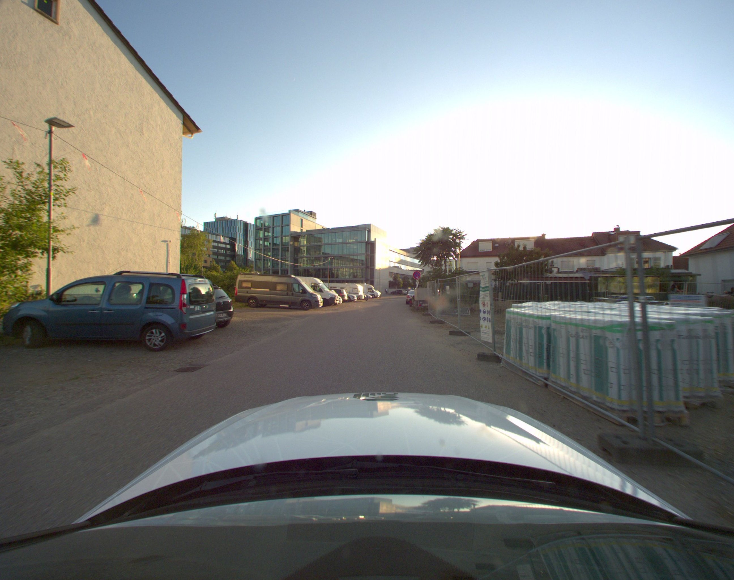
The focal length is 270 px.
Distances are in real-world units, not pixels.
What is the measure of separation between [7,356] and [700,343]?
1183cm

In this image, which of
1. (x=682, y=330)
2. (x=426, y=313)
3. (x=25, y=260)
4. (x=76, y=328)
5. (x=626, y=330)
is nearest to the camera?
(x=626, y=330)

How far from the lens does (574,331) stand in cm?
367

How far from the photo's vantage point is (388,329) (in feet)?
34.1

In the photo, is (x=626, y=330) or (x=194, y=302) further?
(x=194, y=302)

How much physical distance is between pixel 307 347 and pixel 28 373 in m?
4.89

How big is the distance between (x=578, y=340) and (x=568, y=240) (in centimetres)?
4049

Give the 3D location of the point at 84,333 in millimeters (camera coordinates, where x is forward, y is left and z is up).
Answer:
(6429, 6735, -1043)

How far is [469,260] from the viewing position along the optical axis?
38.2 meters

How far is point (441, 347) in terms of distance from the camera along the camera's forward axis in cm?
726

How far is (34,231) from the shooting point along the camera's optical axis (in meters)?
8.26

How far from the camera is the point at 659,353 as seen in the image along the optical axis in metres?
3.13

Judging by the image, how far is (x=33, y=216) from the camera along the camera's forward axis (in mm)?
8571

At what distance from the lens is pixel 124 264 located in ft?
38.3

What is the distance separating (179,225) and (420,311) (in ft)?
49.0

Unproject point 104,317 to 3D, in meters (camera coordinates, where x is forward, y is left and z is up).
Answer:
(6.39, 6.23, -0.68)

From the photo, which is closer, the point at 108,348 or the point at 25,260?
the point at 108,348

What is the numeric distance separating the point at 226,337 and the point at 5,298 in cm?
654

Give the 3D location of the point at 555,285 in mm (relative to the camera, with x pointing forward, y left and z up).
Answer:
(19251, -12827, 221)

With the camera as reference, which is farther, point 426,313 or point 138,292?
point 426,313

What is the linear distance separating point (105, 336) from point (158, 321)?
114cm

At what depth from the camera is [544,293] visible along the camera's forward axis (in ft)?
59.5

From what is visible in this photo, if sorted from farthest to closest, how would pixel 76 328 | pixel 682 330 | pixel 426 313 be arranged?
pixel 426 313
pixel 76 328
pixel 682 330
